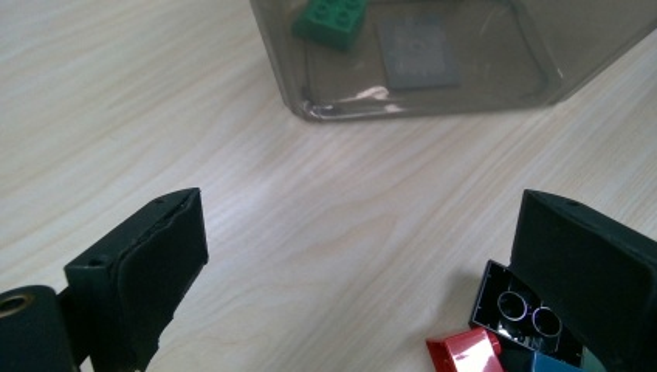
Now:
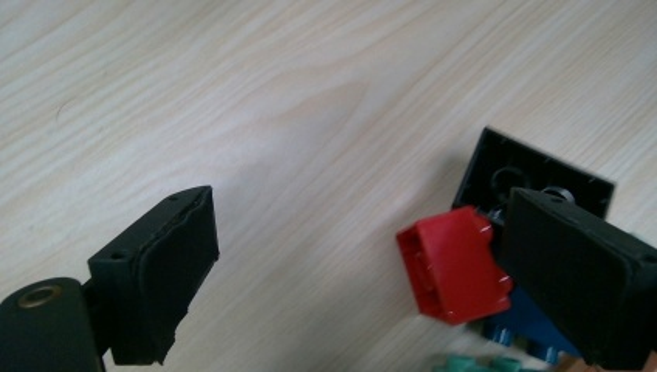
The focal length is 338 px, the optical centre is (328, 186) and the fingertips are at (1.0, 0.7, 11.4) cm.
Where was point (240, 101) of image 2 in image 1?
[301, 230]
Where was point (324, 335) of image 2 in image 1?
out of view
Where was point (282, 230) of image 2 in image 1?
[337, 336]
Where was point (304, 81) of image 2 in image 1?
[348, 213]
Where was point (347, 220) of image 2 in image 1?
[387, 328]
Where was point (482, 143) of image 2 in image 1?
[488, 272]
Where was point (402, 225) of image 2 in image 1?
[430, 332]
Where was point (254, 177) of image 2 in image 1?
[314, 292]
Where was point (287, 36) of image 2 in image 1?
[334, 177]
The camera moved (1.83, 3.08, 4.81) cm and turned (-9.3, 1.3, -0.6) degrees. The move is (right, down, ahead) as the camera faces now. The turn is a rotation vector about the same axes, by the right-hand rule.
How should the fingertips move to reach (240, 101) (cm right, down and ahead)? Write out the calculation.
In image 1: (301, 230)
Lens distortion: small
Corrected for the turn = (301, 230) rotated by (9.3, -1.3, 0.6) degrees = (293, 175)
Parallax in y = 175 - 101 = 74 px
Pixels from centre = 175 - 186 = -11 px
Depth = (focal length * move down - pixels from centre * move ahead) / parallax = (338 * 3.08 - (-11) * 4.81) / 74 = (1041.04 - (-52.91)) / 74 = 1093.95 / 74 = 14.8 cm
Right of the camera = (x - centre x) * depth / focal length = (240 - 328) * 14.8 / 338 = -3.9 cm
Down from the camera = (y - centre y) * depth / focal length = (101 - 186) * 14.8 / 338 = -3.7 cm
Offset = (right, down, depth) - fingertips = (-3.9, -3.7, 14.8) - (1.0, 0.7, 11.4) = (-4.9, -4.4, 3.4) cm
Between the fingers? no
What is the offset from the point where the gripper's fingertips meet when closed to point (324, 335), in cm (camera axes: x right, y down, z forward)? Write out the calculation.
In image 1: out of view, so can't triangulate
Estimated depth: about 12.4 cm
Right of the camera = (x - centre x) * depth / focal length = (324 - 328) * 12.4 / 338 = -0.1 cm
Down from the camera = (y - centre y) * depth / focal length = (335 - 186) * 12.4 / 338 = 5.5 cm
Offset = (right, down, depth) - fingertips = (-0.1, 5.5, 12.4) - (1.0, 0.7, 11.4) = (-1.1, 4.8, 1.0) cm
Between the fingers? no
